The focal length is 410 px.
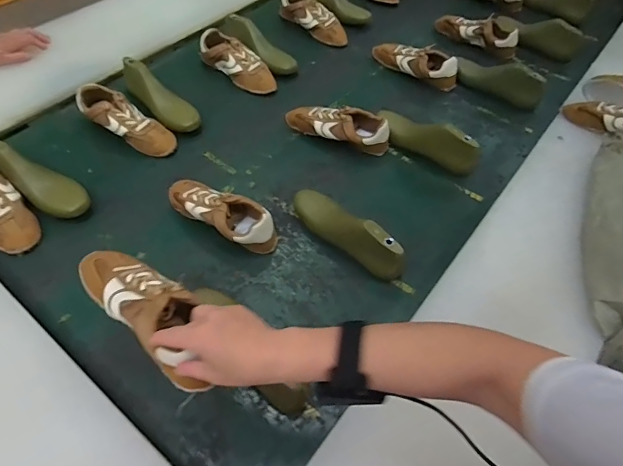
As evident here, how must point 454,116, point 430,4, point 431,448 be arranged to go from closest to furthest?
point 431,448 → point 454,116 → point 430,4

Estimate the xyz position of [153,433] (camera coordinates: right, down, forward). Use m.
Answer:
(-0.211, 0.268, 0.552)

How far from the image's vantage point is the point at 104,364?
0.599 metres

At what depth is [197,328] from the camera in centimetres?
38.2

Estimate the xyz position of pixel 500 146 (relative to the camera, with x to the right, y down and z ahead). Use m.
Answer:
(0.436, -0.199, 0.949)

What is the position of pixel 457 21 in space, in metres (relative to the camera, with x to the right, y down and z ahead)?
(0.410, -0.595, 1.161)

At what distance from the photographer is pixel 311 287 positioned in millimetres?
701

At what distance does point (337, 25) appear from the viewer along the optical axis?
1.118 m

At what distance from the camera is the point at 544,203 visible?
2.264 feet

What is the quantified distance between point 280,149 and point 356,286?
0.348m

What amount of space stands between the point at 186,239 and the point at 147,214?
0.102m

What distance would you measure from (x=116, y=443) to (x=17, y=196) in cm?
47.2

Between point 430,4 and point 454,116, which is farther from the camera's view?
point 430,4

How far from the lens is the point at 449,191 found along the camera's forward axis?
2.787 ft

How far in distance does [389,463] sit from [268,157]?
59.7 centimetres

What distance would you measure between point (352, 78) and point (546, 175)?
0.534 metres

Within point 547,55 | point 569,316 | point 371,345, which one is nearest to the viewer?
point 371,345

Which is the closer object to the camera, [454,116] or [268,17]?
[454,116]

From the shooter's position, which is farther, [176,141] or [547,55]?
[547,55]

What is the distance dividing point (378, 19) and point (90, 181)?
0.987 meters

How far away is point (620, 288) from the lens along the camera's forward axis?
2.137 feet

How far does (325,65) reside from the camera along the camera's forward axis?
1.068 metres

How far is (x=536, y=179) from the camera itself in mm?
732
